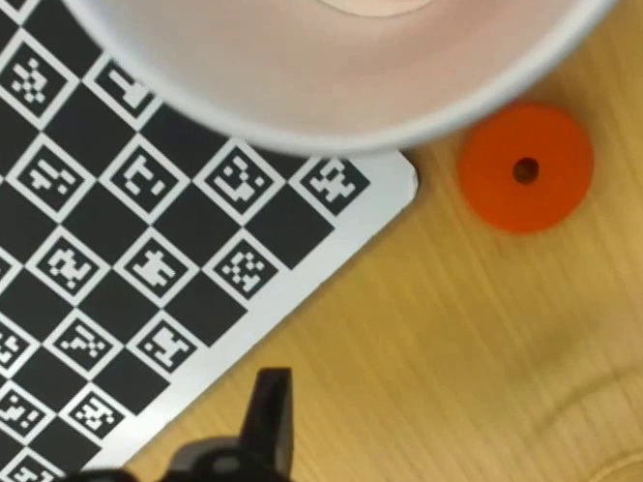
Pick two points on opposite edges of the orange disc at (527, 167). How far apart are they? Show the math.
Actual size ≈ 3.7 cm
Endpoints: (469, 208), (584, 127)
Apparent size = √((584 - 469)² + (208 - 127)²) = 141 px
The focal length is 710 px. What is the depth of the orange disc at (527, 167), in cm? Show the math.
Distance from the camera = focal length × actual size / apparent size = 710 × 3.7 / 141 = 18.6 cm
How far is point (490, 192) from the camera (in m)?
0.200
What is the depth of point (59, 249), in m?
0.220
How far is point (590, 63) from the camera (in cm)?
19.3
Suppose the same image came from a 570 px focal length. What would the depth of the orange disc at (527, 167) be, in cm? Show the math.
Distance from the camera = focal length × actual size / apparent size = 570 × 3.7 / 141 = 15.0 cm
